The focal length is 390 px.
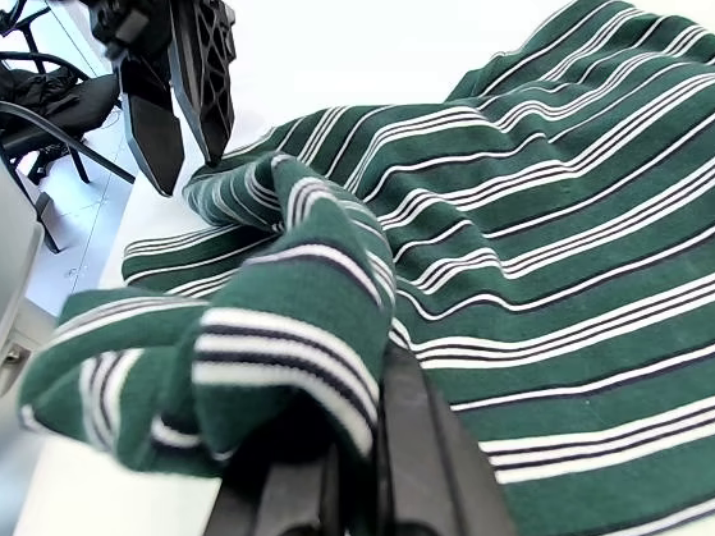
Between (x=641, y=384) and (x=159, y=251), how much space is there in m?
0.23

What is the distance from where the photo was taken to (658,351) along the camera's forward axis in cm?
12.4

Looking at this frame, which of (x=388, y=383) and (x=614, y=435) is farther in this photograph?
(x=614, y=435)

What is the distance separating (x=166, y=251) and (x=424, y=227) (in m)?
0.14

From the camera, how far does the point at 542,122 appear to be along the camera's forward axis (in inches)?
8.11

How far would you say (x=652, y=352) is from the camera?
124 millimetres

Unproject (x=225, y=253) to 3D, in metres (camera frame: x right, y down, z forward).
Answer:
(-0.067, -0.007, 0.202)

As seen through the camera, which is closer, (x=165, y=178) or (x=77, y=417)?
(x=77, y=417)

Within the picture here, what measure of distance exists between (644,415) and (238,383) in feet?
0.42

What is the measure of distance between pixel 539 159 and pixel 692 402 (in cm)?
11.9

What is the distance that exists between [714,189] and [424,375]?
15.8cm

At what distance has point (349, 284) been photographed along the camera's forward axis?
2.51 inches

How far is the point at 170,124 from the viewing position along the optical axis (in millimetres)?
242

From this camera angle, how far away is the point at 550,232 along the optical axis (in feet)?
0.53

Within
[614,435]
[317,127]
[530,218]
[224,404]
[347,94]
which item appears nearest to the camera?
[224,404]

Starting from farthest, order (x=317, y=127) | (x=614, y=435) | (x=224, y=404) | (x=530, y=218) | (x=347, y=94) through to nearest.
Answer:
(x=347, y=94)
(x=317, y=127)
(x=530, y=218)
(x=614, y=435)
(x=224, y=404)

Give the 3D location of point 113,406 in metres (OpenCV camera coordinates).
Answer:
(-0.040, 0.023, 0.063)

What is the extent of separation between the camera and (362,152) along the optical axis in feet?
0.68

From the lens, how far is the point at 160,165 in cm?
23.7

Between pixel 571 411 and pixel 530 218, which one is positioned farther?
pixel 530 218

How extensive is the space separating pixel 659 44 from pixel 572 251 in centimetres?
16.6

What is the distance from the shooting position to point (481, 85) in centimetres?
25.2

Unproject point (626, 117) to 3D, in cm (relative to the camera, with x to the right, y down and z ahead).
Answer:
(12.6, -7.1, 18.4)
